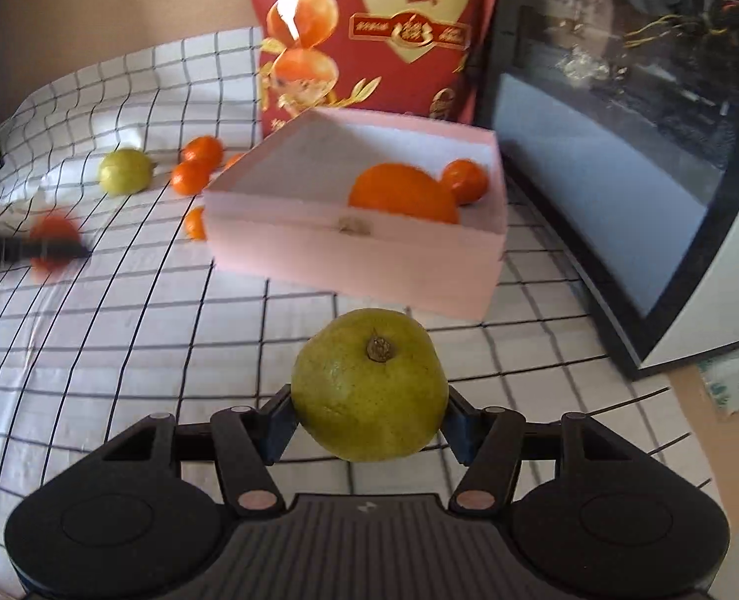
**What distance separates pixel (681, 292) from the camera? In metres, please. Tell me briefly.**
Measured from the camera, pixel (681, 292) is 0.154 m away.

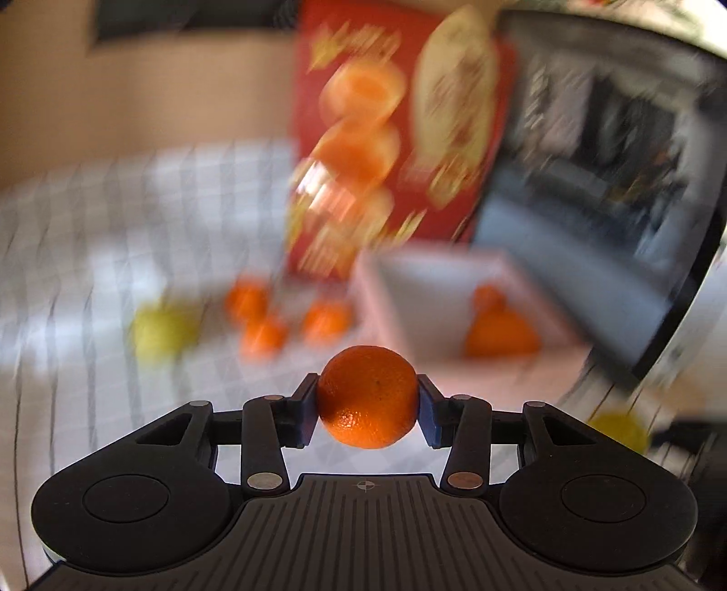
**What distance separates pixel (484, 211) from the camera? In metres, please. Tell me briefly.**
Measured from the camera, pixel (484, 211) is 0.471 m away.

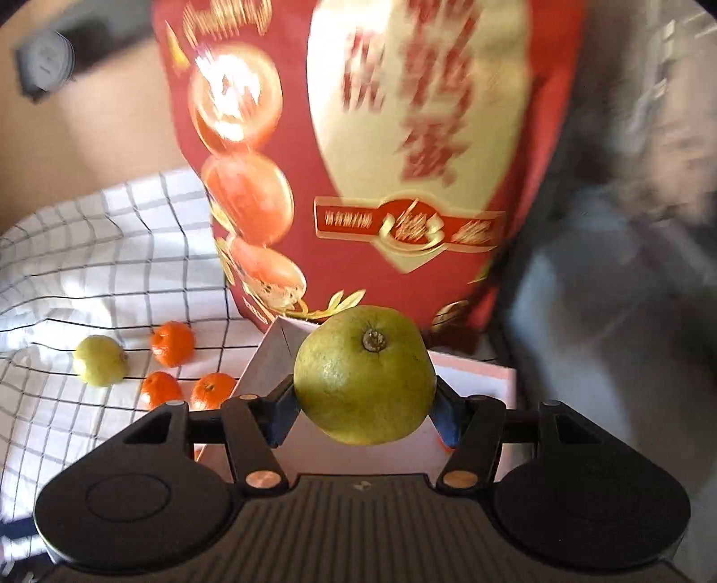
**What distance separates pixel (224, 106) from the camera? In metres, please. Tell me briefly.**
Measured from the camera, pixel (224, 106) is 0.166 m away.

